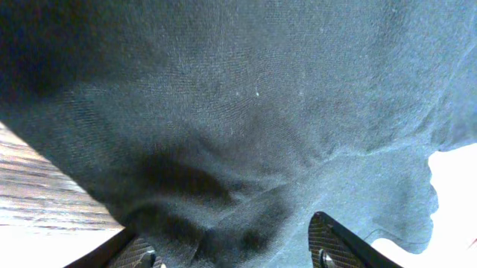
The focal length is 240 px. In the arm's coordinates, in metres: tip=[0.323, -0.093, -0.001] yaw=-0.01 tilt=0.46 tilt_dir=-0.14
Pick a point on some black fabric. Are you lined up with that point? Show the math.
Black fabric: pixel (246, 112)
Where the gripper would land: (221, 194)
Error right in the picture ≈ 0.013 m
Error up in the picture ≈ 0.037 m
Picture right, in the arm's axes = (cos(yaw), sin(yaw)) = (cos(-0.01), sin(-0.01)) = (1.000, -0.010)
Picture up, in the arm's axes = (-sin(yaw), cos(yaw)) = (0.010, 1.000)
Move = error right * picture right + error up * picture up = 0.013 * (1.000, -0.010) + 0.037 * (0.010, 1.000) = (0.013, 0.037) m
New position = tip + move = (0.323, -0.093) + (0.013, 0.037) = (0.336, -0.056) m
Length of the move = sqrt(0.013^2 + 0.037^2) = 0.039 m
Lined up (within 0.02 m)? 0.039 >= 0.02, so no
